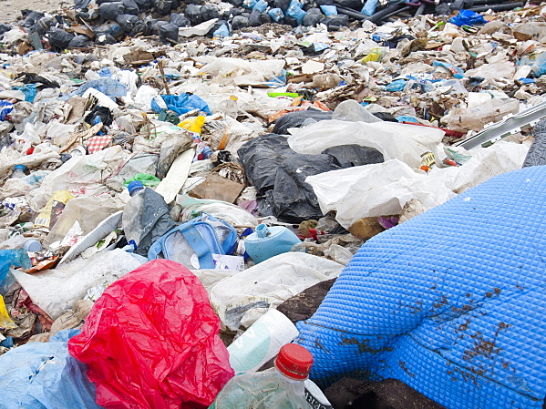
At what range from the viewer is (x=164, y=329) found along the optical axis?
1.58m

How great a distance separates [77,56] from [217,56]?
8.13ft

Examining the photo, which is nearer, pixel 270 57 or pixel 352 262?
pixel 352 262

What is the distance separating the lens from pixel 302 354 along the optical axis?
134 cm

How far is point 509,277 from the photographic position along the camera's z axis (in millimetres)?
1384

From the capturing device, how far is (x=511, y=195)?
1.66 meters

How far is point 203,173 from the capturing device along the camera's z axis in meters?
3.76

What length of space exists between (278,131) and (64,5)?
11940 millimetres

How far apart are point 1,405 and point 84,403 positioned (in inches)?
10.8

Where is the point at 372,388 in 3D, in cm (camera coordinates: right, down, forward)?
(30, 56, 157)

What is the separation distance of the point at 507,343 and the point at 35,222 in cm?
304

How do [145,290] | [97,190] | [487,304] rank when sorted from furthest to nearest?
[97,190], [145,290], [487,304]

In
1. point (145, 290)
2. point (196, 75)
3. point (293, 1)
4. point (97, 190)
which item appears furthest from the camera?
point (293, 1)

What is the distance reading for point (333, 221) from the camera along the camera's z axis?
287 cm

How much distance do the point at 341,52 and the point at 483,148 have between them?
197 inches

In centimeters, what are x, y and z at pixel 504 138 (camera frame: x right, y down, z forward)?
(169, -50, 384)

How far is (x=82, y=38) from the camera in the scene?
937cm

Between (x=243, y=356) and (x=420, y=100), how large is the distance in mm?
4234

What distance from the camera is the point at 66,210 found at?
320cm

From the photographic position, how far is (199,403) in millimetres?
1481

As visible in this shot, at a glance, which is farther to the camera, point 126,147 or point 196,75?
point 196,75

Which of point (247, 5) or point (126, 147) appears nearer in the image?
point (126, 147)

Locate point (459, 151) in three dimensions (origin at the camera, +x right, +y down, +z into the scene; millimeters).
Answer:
(1292, -376, 3615)
